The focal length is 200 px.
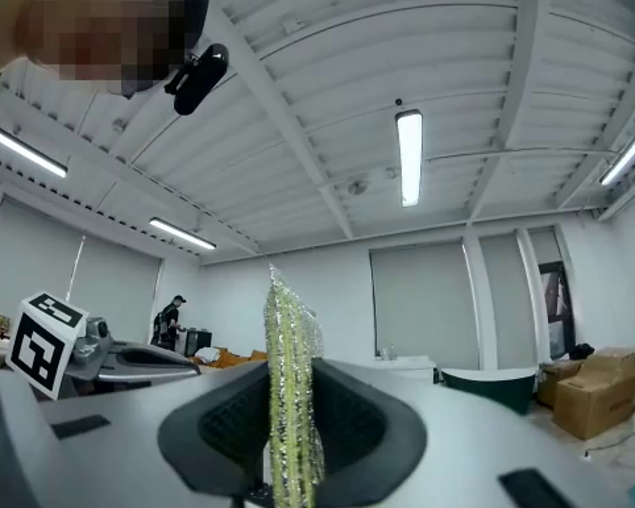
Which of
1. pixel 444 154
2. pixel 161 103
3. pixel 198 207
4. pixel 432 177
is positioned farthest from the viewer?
pixel 198 207

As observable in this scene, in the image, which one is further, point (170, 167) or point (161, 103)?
point (170, 167)

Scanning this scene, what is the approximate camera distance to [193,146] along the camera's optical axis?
1.651m

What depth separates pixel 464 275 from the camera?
2766 mm

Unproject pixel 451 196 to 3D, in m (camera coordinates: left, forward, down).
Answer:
(-1.851, 2.498, -0.794)

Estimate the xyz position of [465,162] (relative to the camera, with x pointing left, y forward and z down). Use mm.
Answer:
(-1670, 1905, -1024)

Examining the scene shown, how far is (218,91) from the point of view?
3.917 feet

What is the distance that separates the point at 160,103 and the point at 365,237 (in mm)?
3093

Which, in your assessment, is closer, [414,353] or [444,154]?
[444,154]

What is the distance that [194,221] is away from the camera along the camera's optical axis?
2.615 meters

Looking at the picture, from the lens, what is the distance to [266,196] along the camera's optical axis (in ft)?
8.303

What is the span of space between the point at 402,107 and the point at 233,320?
14.153 feet

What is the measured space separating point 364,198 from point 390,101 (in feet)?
4.333

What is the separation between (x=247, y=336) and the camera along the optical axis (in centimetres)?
359.4

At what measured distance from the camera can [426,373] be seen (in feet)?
6.647

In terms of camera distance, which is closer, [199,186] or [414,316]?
[199,186]

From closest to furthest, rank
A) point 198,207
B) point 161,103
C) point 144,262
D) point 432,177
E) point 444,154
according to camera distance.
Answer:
point 161,103 < point 444,154 < point 432,177 < point 198,207 < point 144,262

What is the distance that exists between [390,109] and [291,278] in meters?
3.003

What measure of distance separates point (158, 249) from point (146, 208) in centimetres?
151.9

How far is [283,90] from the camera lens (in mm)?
1268

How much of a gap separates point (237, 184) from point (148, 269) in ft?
10.646

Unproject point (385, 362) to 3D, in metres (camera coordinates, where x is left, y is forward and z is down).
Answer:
(-0.929, 2.416, 1.428)

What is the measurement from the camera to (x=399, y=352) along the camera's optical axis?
8.973 feet
